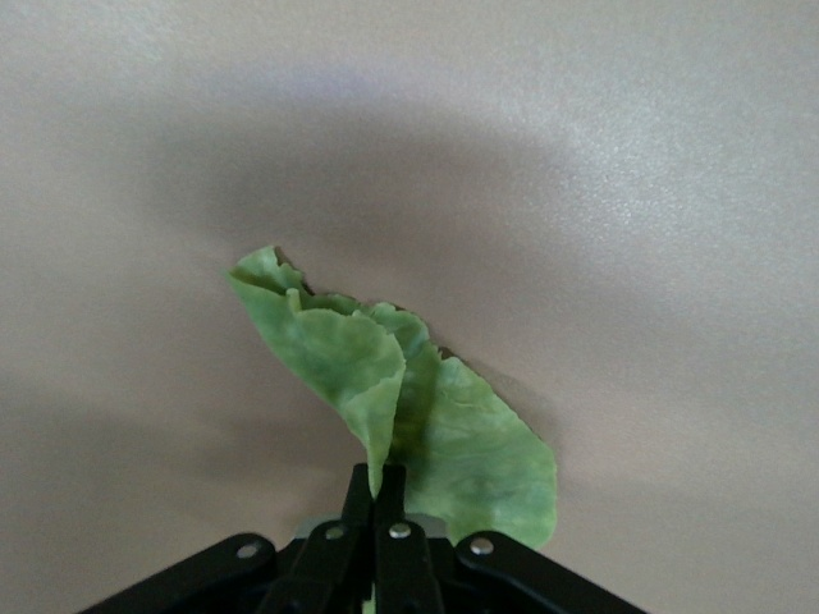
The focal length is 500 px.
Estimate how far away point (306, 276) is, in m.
0.16
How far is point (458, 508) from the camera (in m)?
0.16
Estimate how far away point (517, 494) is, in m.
0.16
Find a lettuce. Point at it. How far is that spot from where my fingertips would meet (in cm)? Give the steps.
Where the fingertips would meet: at (380, 489), depth: about 16.4 cm
Lettuce: at (422, 412), depth: about 15.5 cm
Forward = object depth - fingertip depth = 15.5 - 16.4 = -0.9 cm
Right of the fingertips: about 1.4 cm
Down from the fingertips: about -2.7 cm
Total distance = sqrt(forward^2 + right^2 + down^2) = sqrt((-0.9)^2 + 1.4^2 + (-2.7)^2) = 3.2 cm
